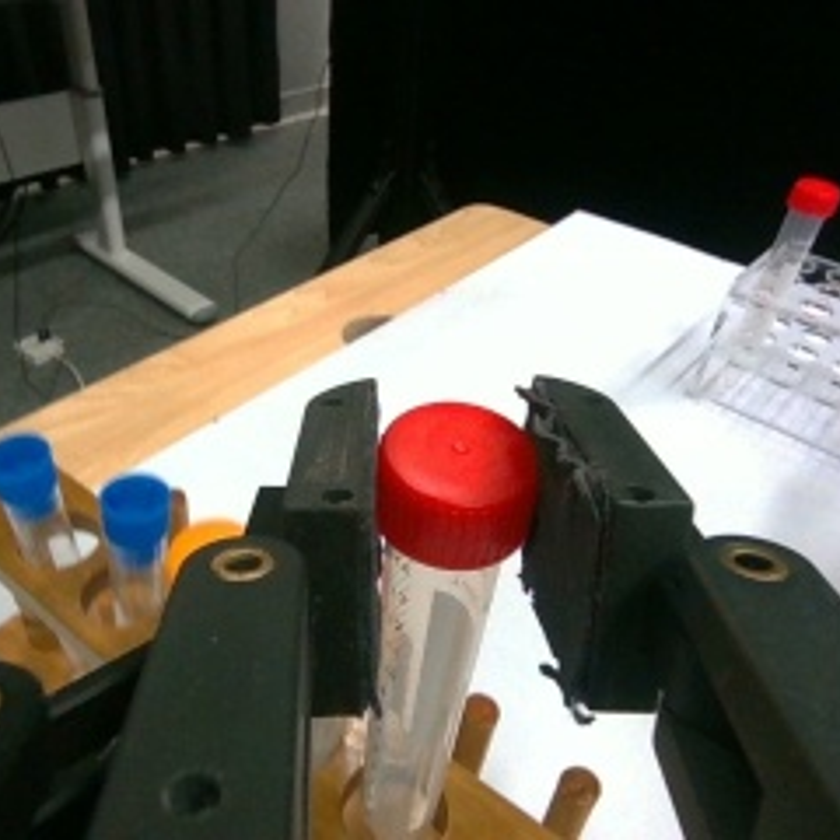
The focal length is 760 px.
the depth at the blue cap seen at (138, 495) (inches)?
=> Around 7.1 in.
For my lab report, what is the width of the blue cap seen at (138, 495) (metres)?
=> That'd be about 0.014 m.
